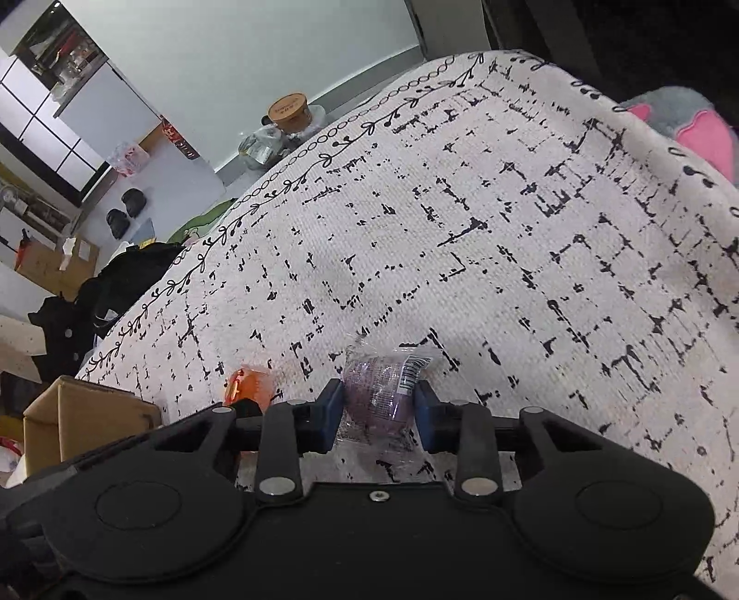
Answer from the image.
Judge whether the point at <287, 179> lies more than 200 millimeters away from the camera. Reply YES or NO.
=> YES
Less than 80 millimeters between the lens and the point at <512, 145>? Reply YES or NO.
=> NO
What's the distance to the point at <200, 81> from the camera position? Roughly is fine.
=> Roughly 856 millimeters from the viewpoint.
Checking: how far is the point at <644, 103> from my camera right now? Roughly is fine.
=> Roughly 144 millimeters from the viewpoint.
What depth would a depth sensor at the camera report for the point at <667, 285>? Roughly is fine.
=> The camera is 134 millimeters from the point at <667, 285>.
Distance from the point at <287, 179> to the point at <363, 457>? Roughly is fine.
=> Roughly 223 millimeters in a straight line.
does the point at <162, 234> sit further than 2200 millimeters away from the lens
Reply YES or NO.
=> NO
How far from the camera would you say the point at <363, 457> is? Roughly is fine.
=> 172 millimeters, roughly.
